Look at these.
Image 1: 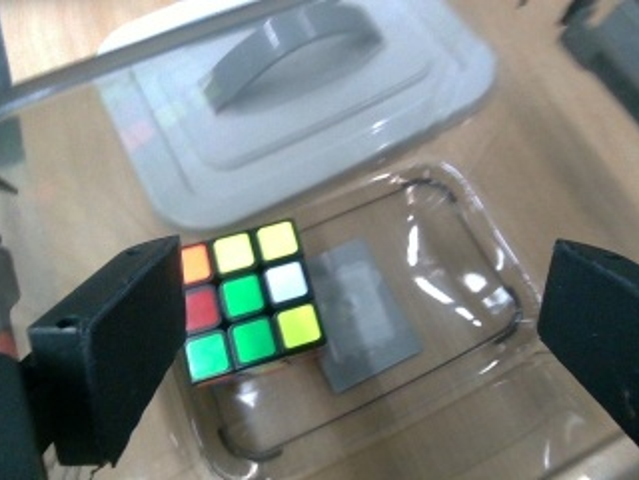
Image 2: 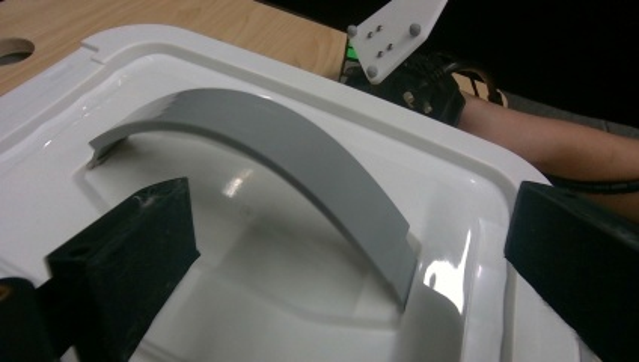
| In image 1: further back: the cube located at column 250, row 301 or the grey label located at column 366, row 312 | grey label |
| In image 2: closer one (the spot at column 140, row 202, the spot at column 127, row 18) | spot at column 140, row 202 |
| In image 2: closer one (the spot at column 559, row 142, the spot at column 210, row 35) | spot at column 559, row 142 |
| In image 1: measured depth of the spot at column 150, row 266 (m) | 0.08 |
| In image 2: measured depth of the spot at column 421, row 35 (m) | 0.20 |
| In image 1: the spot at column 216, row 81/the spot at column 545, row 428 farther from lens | spot at column 216, row 81 |
